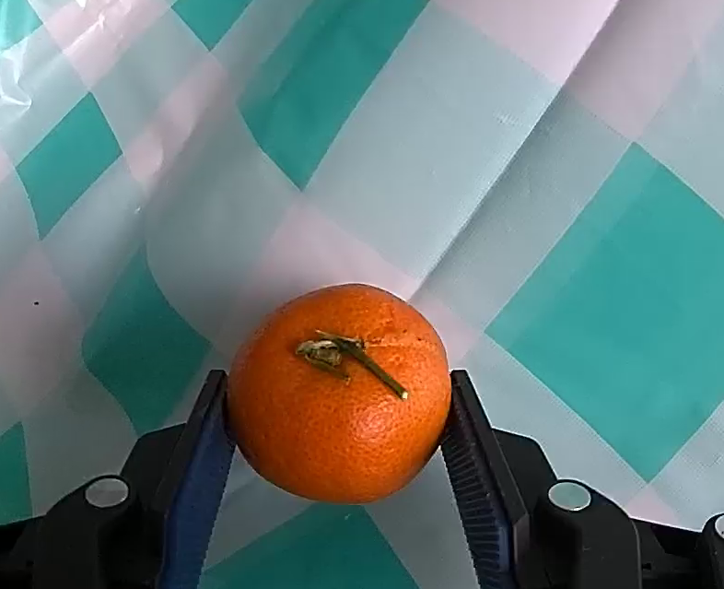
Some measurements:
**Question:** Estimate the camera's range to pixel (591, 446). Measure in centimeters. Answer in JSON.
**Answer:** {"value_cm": 12.4}

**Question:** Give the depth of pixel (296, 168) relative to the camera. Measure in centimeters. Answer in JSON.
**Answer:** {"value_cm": 14.0}

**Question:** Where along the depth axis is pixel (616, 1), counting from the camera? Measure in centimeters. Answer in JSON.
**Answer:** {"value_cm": 9.6}

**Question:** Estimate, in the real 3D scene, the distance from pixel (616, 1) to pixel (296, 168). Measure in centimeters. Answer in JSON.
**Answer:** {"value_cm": 8.7}

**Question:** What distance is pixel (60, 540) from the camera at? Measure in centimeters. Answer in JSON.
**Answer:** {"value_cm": 6.2}

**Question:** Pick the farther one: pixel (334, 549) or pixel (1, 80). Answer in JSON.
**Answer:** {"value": "pixel (1, 80)"}

